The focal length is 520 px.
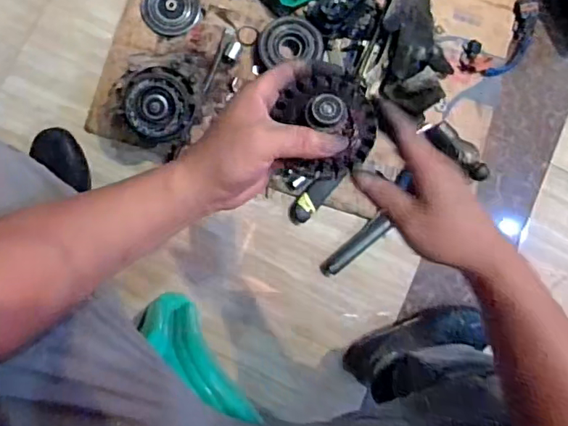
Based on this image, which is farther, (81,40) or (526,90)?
(526,90)

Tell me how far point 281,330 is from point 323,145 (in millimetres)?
621

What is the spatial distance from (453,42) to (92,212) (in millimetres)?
867

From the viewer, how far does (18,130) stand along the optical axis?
0.86 metres

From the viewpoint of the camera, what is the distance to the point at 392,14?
89.6cm

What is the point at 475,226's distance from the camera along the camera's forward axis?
419 millimetres

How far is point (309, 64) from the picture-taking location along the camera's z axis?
1.335ft

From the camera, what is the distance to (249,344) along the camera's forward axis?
0.93m

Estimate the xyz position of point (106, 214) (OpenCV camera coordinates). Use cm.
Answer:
(-12.8, 0.1, 36.5)

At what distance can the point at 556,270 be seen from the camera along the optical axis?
1.11m

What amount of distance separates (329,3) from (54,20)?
498 mm

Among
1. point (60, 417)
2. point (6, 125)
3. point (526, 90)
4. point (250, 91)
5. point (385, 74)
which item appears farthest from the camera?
point (526, 90)

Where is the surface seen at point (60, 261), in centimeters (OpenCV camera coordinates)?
(-15.7, 3.4, 35.5)

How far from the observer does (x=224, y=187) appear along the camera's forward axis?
38.1cm

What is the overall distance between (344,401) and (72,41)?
78.2cm

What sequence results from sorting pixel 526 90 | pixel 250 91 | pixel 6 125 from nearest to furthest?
pixel 250 91 → pixel 6 125 → pixel 526 90

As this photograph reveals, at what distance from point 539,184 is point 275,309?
1.845ft

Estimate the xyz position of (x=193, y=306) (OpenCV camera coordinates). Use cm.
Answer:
(-15.6, 15.4, 88.9)

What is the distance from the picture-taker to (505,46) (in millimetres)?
1033

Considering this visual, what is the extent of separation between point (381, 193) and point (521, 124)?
0.73m

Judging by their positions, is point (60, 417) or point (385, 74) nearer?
point (60, 417)

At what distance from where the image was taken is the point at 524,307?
0.42 metres

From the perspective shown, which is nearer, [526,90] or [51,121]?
[51,121]
